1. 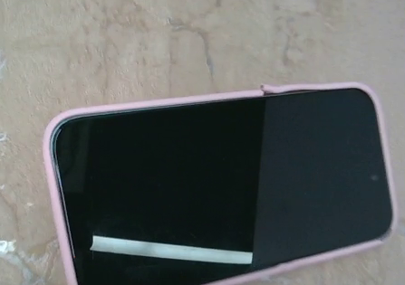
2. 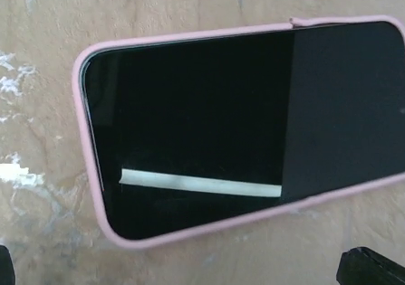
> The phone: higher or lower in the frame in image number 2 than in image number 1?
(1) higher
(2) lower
1
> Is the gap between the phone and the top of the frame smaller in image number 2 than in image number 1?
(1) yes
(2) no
1
